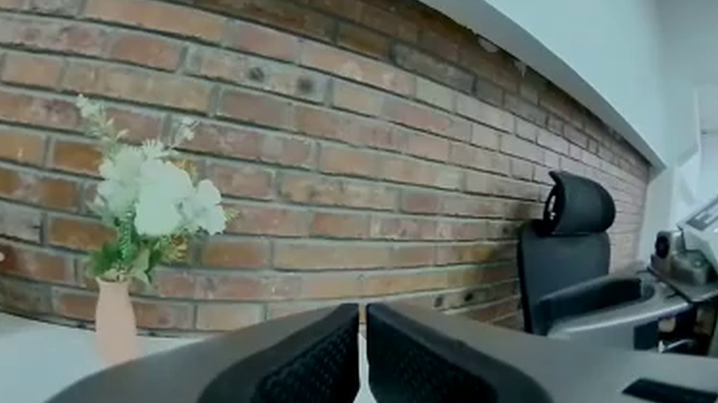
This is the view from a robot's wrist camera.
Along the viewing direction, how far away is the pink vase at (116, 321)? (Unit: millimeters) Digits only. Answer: 289
